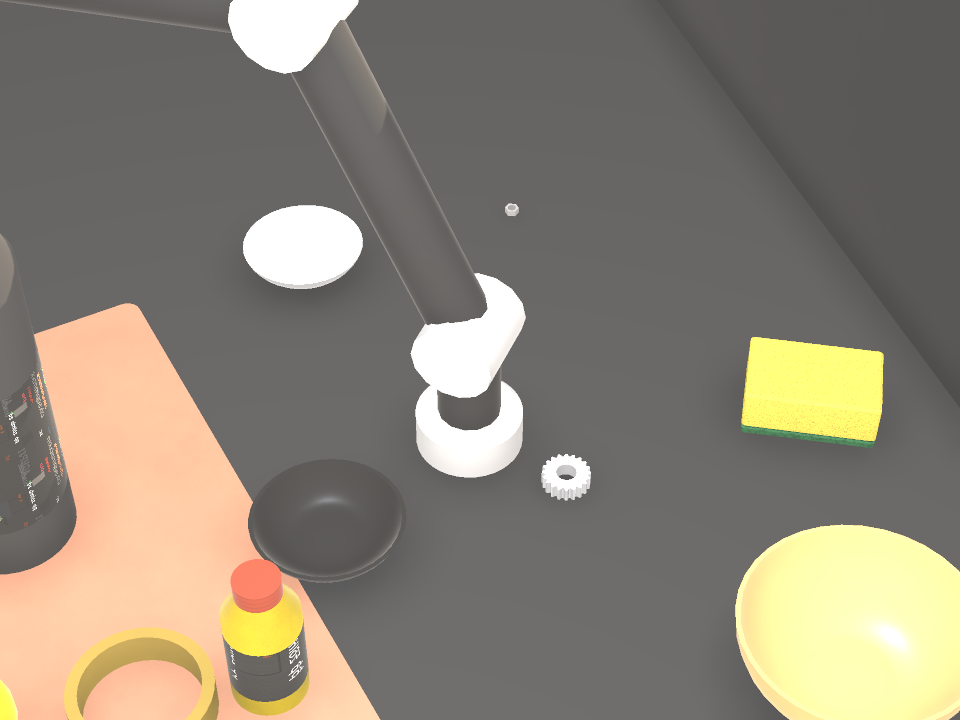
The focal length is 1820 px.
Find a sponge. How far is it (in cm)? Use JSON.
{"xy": [813, 392], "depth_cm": 127.0}
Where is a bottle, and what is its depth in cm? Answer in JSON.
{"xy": [264, 640], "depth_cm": 107.6}
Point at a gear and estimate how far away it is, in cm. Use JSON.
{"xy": [566, 485], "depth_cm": 124.7}
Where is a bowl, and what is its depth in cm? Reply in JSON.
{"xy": [303, 246], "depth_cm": 143.1}
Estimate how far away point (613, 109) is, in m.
1.561
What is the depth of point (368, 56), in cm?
161.6
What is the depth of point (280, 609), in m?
1.077
